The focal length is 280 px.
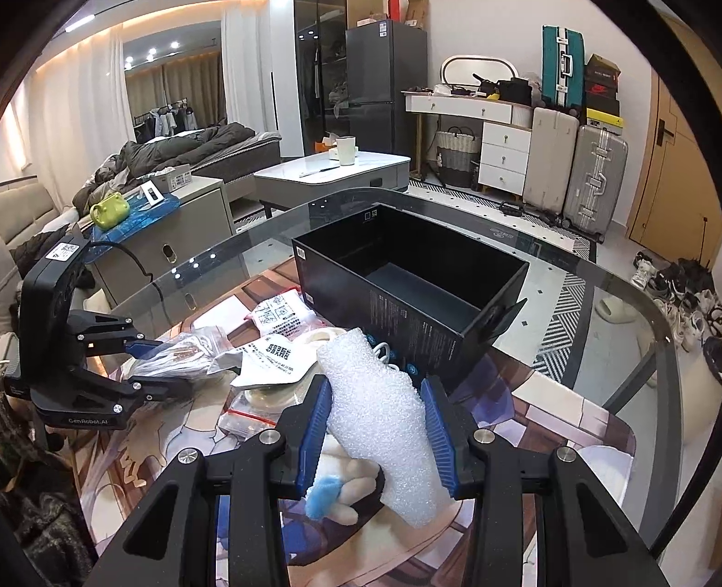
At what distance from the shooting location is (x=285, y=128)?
2.886 metres

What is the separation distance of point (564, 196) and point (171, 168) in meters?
2.008

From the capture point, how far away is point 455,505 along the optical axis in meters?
0.129

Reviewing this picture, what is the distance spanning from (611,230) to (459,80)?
1.647 meters

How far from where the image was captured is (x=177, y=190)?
0.689 metres

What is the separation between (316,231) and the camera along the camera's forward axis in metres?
0.263

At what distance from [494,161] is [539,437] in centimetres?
194.8

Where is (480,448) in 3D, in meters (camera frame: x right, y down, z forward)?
(0.033, 0.043, 0.066)

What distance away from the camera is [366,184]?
1108mm

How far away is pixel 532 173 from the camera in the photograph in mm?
1468

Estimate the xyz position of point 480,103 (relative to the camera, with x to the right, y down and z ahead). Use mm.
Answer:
(763, -1276, 1440)

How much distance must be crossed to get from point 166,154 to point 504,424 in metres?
2.147

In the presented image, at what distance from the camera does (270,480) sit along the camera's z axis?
59mm

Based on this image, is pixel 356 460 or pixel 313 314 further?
pixel 313 314

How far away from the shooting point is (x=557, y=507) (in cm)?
4.2

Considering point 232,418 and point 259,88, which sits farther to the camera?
point 259,88

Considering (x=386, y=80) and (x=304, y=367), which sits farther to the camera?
(x=386, y=80)

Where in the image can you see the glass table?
[593,378]
